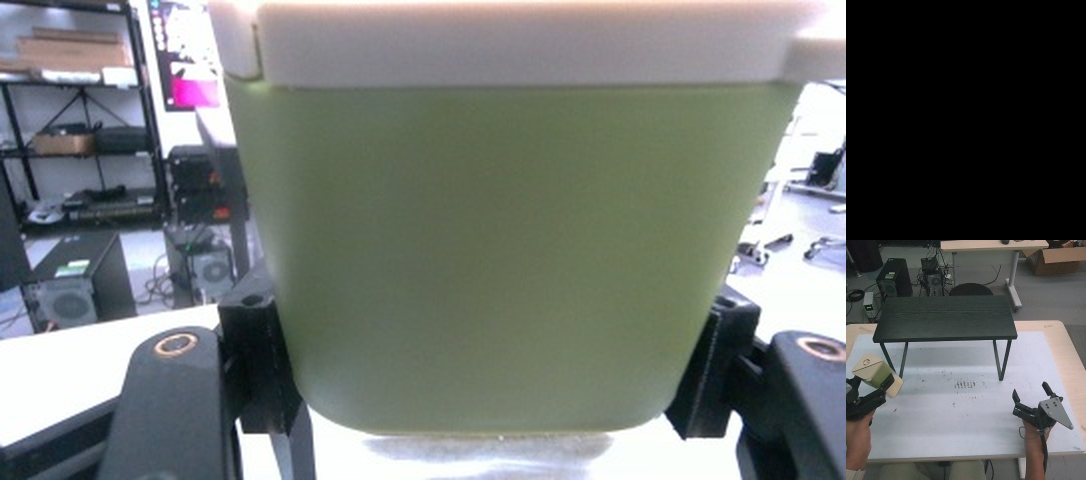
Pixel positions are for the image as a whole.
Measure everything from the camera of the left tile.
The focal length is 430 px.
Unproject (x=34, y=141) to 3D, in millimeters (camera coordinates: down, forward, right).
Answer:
(-522, 2250, -2033)

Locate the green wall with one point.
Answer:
[499, 249]

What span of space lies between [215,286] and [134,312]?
407 mm

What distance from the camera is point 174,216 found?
99.34 inches

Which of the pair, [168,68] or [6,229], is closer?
[168,68]

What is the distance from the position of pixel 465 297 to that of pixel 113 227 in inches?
115.73

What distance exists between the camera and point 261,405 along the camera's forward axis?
0.249 ft

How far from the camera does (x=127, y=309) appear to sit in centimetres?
154.0

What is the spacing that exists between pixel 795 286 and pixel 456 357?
114.20 inches

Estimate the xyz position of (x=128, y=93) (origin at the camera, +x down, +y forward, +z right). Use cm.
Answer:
(-86.6, 252.0, -172.9)

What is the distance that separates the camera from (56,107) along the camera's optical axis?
7.913 feet

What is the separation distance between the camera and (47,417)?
1.028ft

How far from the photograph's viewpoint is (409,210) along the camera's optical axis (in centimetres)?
5.3

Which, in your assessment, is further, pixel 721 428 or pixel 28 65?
pixel 28 65

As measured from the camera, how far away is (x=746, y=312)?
0.229 ft

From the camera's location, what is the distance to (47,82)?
2201mm

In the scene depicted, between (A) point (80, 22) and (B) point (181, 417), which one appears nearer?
(B) point (181, 417)

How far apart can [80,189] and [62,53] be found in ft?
2.511
